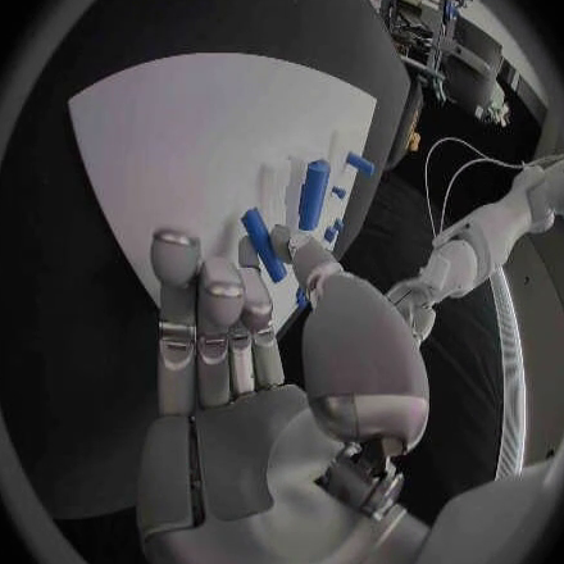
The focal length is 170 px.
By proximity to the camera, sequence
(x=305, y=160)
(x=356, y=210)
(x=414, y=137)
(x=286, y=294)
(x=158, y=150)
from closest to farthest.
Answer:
(x=158, y=150)
(x=305, y=160)
(x=286, y=294)
(x=356, y=210)
(x=414, y=137)

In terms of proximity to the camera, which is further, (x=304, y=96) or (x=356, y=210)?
(x=356, y=210)

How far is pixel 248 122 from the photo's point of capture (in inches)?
3.62

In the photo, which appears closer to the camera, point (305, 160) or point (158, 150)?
point (158, 150)

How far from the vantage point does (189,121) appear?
2.60 inches

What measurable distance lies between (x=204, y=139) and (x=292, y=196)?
0.11 meters

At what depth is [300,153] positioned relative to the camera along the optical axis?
0.477ft

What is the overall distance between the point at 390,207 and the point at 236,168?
217.1 cm

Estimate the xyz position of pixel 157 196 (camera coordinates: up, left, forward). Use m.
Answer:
(0.037, 0.067, 0.073)

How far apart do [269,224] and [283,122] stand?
0.254ft

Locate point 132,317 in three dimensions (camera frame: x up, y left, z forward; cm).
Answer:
(-1.9, 10.7, 9.4)

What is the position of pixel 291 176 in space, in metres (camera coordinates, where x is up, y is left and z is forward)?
(0.081, -0.009, 0.153)

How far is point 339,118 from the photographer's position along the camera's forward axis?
0.16m

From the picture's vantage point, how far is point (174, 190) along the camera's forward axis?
0.264 feet

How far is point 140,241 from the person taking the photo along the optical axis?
0.08 meters

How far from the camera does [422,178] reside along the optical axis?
2.09 meters

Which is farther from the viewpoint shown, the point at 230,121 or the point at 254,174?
the point at 254,174

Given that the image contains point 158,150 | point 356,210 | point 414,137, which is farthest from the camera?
point 414,137

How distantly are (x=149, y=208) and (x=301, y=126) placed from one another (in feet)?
0.43

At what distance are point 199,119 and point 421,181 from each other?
3.40 meters

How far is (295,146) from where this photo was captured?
0.446 feet

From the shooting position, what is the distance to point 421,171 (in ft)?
6.80

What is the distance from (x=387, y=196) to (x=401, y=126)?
1.02 meters
